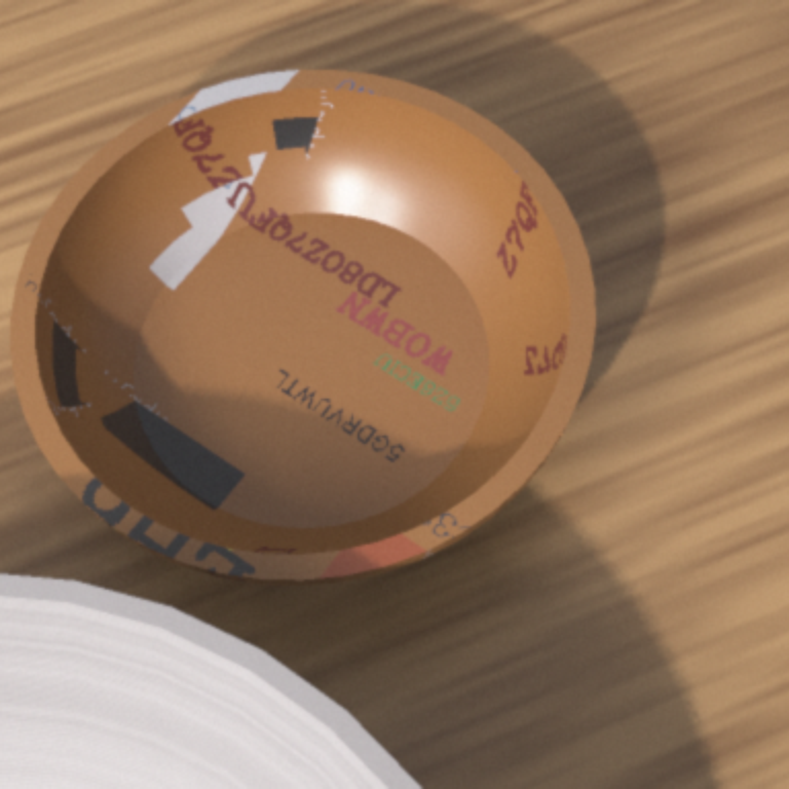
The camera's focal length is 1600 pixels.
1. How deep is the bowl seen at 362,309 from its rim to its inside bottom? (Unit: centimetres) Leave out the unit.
1.9
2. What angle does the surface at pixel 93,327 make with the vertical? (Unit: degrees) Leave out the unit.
40
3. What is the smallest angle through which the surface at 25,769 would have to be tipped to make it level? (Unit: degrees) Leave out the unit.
43
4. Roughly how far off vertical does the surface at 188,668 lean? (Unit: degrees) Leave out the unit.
23
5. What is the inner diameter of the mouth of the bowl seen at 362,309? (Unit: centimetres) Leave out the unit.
8.3
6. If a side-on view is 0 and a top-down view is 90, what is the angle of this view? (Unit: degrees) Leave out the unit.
63
